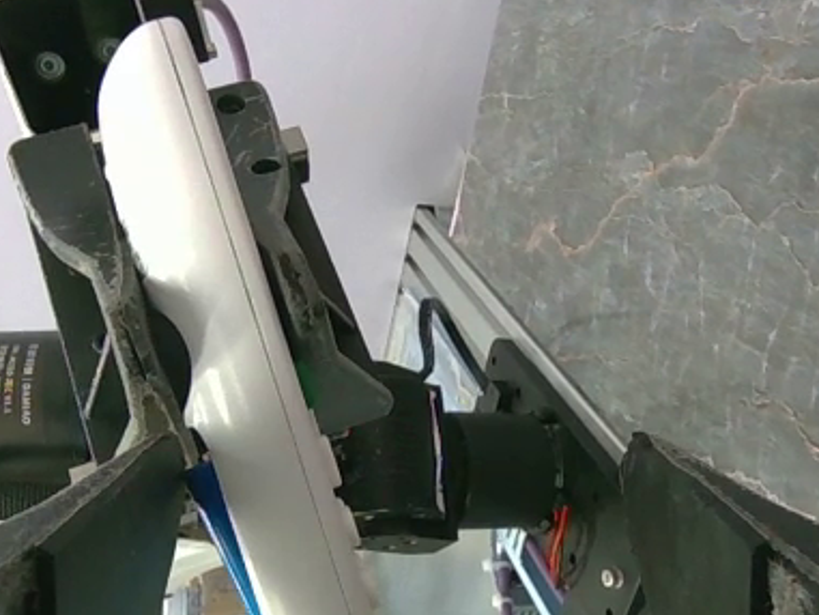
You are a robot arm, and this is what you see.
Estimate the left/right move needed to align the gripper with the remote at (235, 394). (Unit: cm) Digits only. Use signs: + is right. -2.7
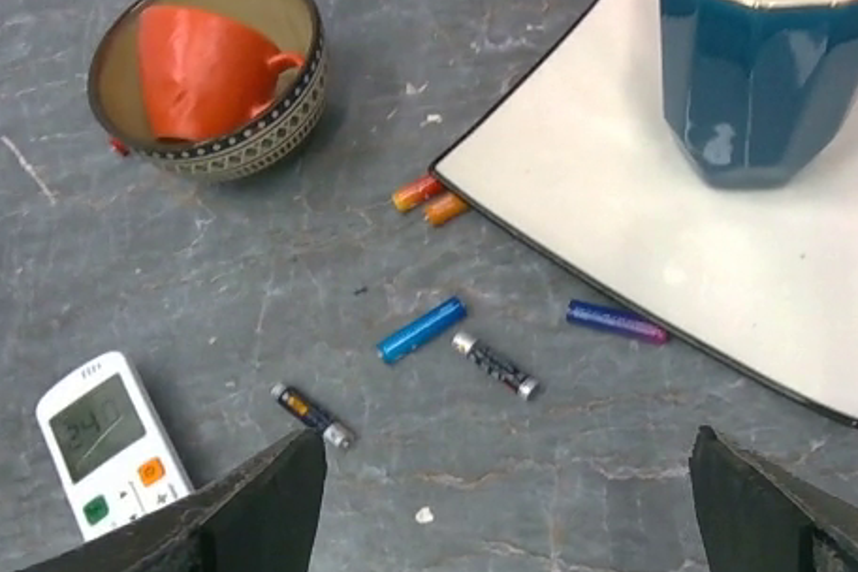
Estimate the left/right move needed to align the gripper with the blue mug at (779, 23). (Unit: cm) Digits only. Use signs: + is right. +8.5
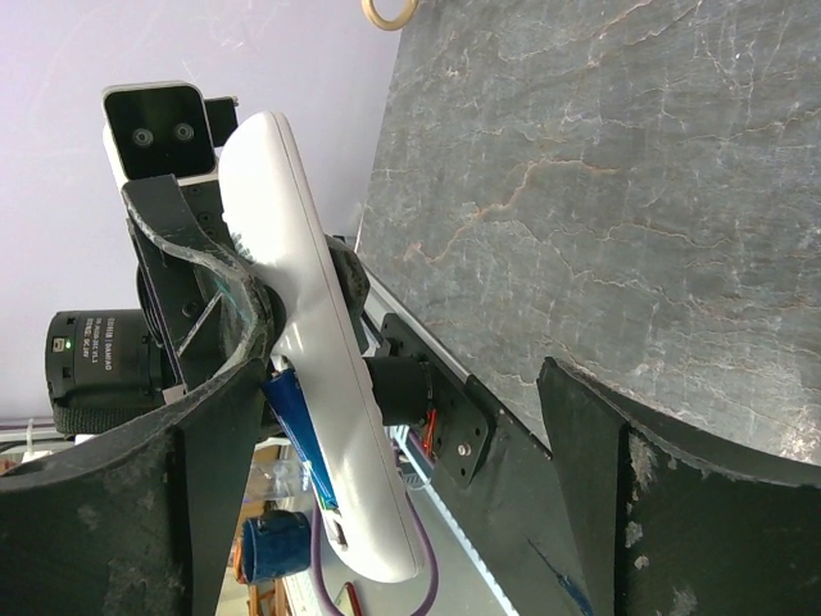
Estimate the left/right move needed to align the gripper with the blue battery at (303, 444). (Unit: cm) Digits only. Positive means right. -2.8
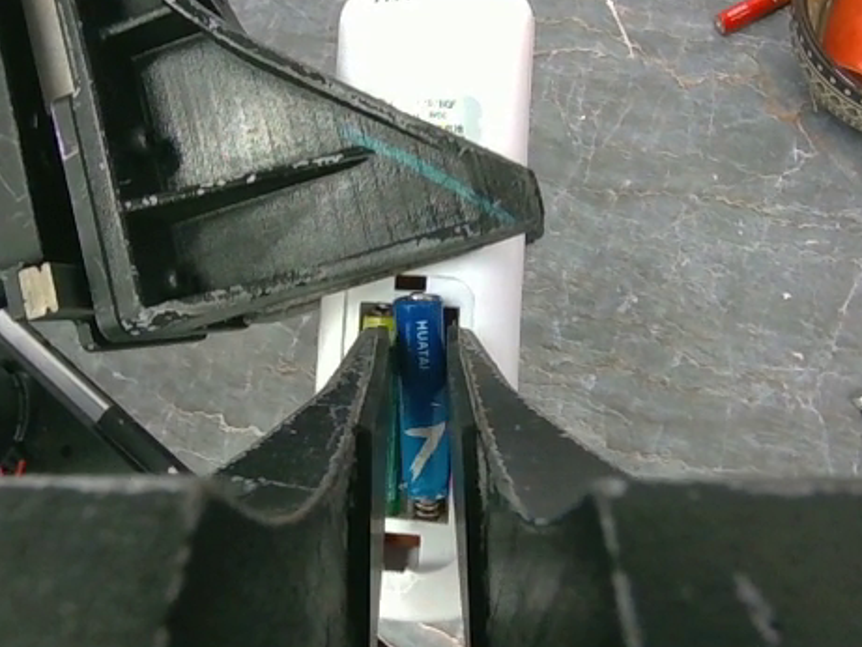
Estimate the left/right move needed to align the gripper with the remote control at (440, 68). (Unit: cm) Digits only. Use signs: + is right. +0.6
